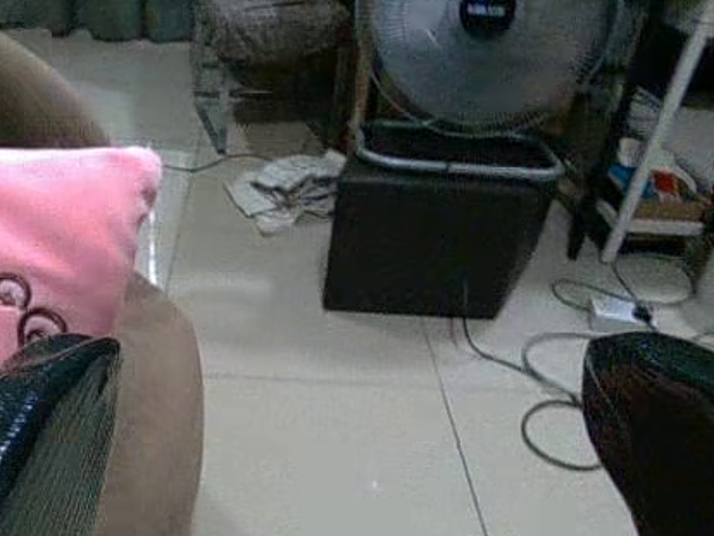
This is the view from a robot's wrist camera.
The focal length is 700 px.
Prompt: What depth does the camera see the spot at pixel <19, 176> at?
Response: 24.0 centimetres

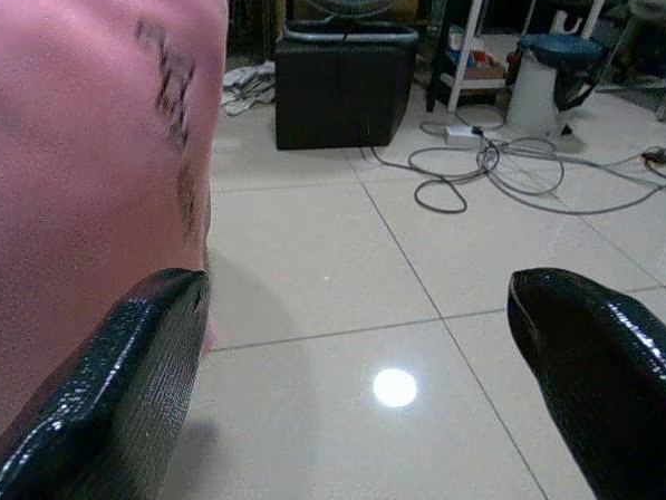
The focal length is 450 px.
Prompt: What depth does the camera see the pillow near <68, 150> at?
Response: 20.8 centimetres

